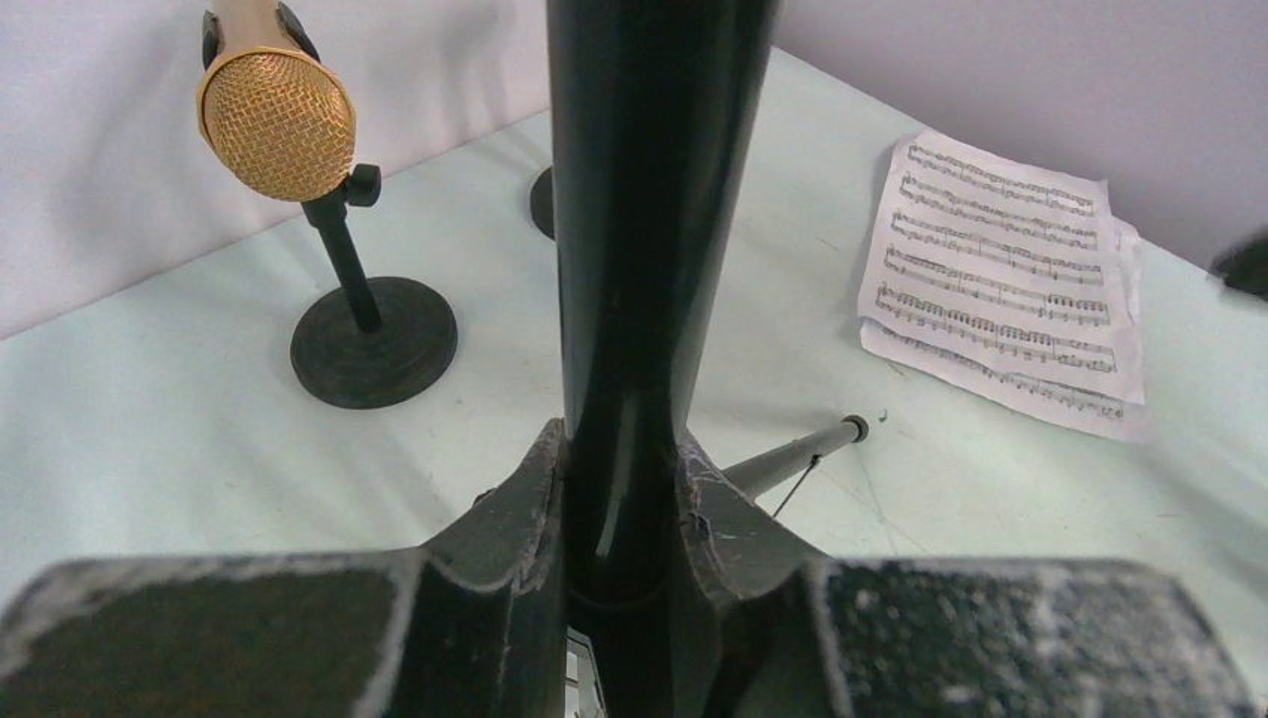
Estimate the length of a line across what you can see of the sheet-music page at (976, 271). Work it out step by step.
True size ≈ 21.9 cm
Edges: (872, 240), (1137, 321)
Apparent size = √((1137 − 872)² + (321 − 240)²) = 277 px
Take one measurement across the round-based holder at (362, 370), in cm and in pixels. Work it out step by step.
True size ≈ 10.9 cm
Edges: (295, 369), (453, 318)
Apparent size = √((453 − 295)² + (369 − 318)²) = 166 px
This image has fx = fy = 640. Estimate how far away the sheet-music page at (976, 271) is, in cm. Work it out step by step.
Depth = focal length × true size ÷ apparent size = 640 × 21.9 ÷ 277 = 50.6 cm
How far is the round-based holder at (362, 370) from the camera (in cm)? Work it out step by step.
Depth = focal length × true size ÷ apparent size = 640 × 10.9 ÷ 166 = 42.0 cm
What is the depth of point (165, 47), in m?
0.413
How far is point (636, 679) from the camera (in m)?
0.109
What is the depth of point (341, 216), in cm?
36.6
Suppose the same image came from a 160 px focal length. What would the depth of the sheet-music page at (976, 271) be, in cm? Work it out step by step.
Depth = focal length × true size ÷ apparent size = 160 × 21.9 ÷ 277 = 12.6 cm
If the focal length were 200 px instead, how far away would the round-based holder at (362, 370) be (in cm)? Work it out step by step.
Depth = focal length × true size ÷ apparent size = 200 × 10.9 ÷ 166 = 13.1 cm
